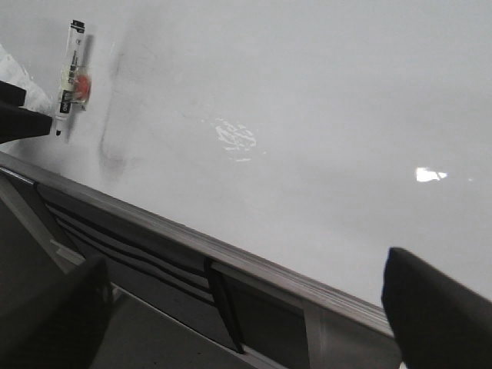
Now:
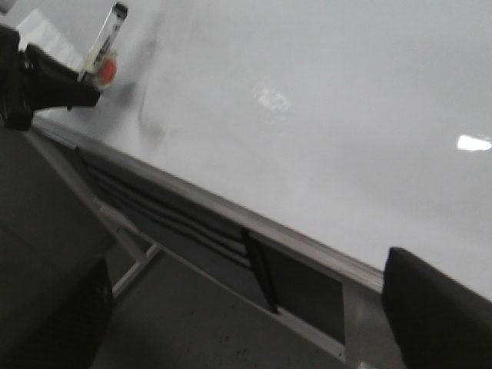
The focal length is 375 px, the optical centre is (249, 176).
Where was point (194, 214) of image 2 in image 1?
[156, 248]
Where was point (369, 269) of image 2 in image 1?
[327, 289]
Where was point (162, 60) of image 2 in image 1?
[124, 92]
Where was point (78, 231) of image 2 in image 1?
[31, 275]
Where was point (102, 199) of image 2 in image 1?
[58, 239]
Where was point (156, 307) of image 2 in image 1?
[114, 357]
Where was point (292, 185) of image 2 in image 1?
[253, 210]
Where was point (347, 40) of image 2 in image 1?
[300, 72]
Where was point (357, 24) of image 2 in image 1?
[309, 58]
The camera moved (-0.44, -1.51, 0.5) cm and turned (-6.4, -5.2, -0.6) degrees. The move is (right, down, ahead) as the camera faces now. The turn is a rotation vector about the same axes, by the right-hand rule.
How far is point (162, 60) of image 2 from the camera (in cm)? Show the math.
In image 1: (124, 92)
Lens distortion: small
Without the rotation = (124, 92) rotated by (6.4, 5.2, 0.6) degrees = (159, 48)
Parallax in y = 48 - 60 = -12 px
Pixels from centre = 48 - 176 = -128 px
Depth = (focal length * move down - pixels from centre * move ahead) / parallax = (375 * (-1.51) - (-128) * 0.5) / (-12) = (-566.25 - (-64)) / (-12) = -502.25 / (-12) = 41.9 cm
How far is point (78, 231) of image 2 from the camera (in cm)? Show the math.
In image 1: (31, 275)
Lens distortion: small
Without the rotation = (31, 275) rotated by (6.4, 5.2, 0.6) degrees = (78, 226)
Parallax in y = 226 - 231 = -5 px, too small to triangulate
Depth by eye ≈ 125.2 cm
